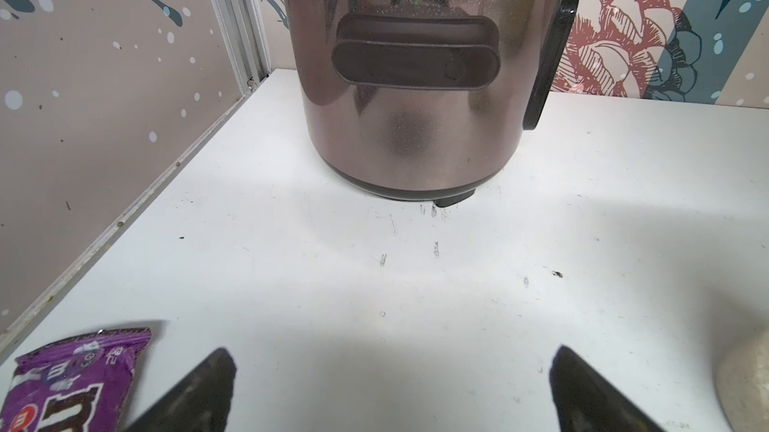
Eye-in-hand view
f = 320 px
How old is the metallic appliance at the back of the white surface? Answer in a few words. Can't tell from the photo
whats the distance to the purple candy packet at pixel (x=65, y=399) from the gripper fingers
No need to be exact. about 173 mm
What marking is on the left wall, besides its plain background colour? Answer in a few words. White dots
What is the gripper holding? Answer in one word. Nothing
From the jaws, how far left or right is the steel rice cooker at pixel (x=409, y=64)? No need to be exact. 9 mm right
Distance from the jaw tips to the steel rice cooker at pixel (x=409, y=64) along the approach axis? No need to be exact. about 89 mm
